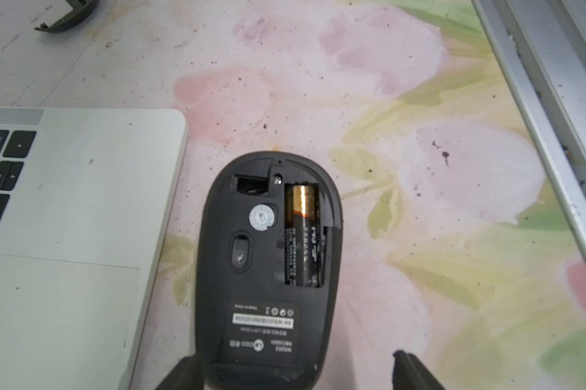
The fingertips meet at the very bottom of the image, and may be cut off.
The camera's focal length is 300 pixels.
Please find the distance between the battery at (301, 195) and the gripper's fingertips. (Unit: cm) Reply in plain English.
The Euclidean distance from the gripper fingertips to the battery is 6.3 centimetres.
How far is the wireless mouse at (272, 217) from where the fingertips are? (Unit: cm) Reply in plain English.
The distance from the fingertips to the wireless mouse is 5.4 centimetres.
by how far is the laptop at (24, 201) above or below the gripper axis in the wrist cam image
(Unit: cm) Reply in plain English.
To bring the jaws onto the laptop at (24, 201) vertically in the wrist view, the gripper should travel 1.4 centimetres up.
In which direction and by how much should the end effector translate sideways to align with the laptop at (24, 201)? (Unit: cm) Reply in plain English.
The side offset from the fingertips to the laptop at (24, 201) works out to 14.9 centimetres left.
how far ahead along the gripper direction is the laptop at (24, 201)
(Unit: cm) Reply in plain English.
Along the tool axis, the laptop at (24, 201) sits beyond the tool tip by 8.4 centimetres.
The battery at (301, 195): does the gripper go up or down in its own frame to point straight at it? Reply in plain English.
For pointing at the battery at (301, 195), the required vertical shift in the end effector's frame is up.
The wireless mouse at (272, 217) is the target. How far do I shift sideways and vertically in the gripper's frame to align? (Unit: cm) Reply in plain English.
In the tool frame, pointing the fingers straight at the wireless mouse at (272, 217) calls for a shift of 1.1 centimetres left and 2.7 centimetres up.
